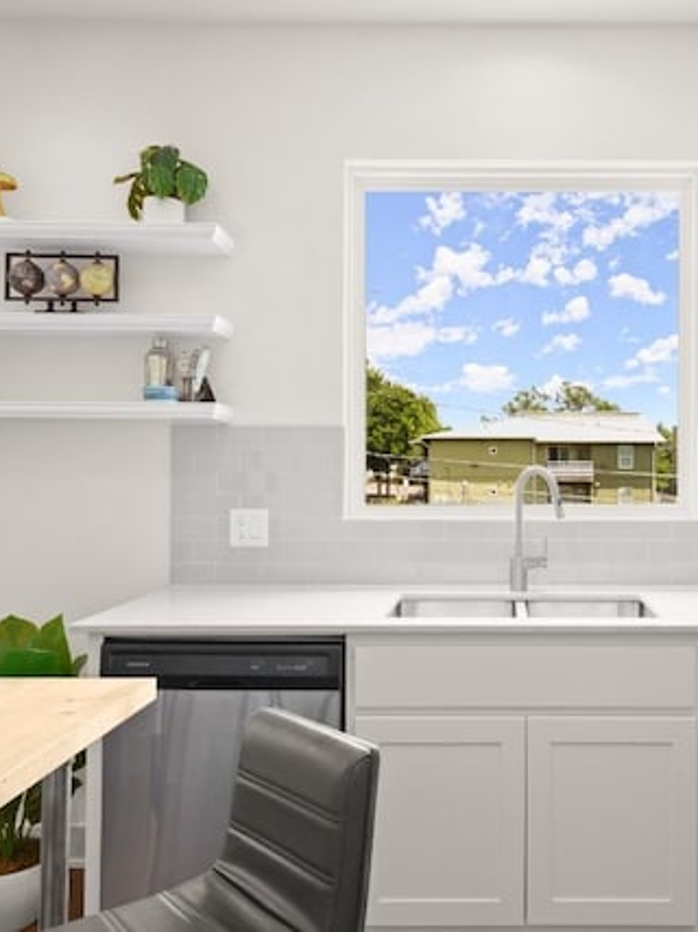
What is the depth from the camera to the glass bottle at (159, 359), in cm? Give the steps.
Opposite edges: (159, 336), (157, 388)
True size parallel to the image plane ~ 14.6 cm
Size in the image = sqrt((159 - 157)**2 + (388 - 336)**2) = 52 px
Focal length ~ 1100 px
Depth = focal length * true size / size in the image = 1100 * 14.6 / 52 = 308.8 cm
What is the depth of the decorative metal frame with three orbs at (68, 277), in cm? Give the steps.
Opposite edges: (4, 280), (119, 283)
True size parallel to the image plane ~ 33.5 cm
Size in the image = sqrt((119 - 4)**2 + (283 - 280)**2) = 115 px
Depth = focal length * true size / size in the image = 1100 * 33.5 / 115 = 320.4 cm
